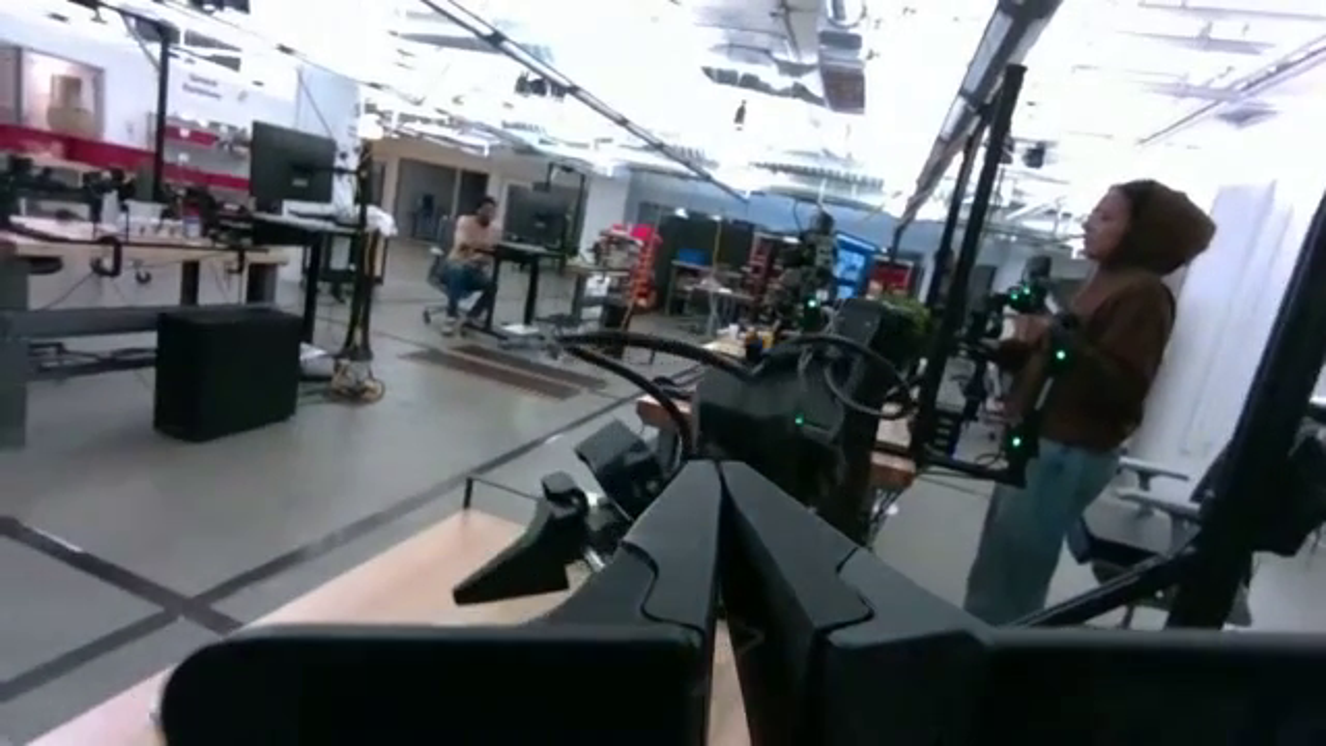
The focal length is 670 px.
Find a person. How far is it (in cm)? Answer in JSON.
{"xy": [1090, 394], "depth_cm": 178.2}
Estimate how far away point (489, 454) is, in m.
3.543
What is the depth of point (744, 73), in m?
5.090
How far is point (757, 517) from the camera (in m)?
0.083
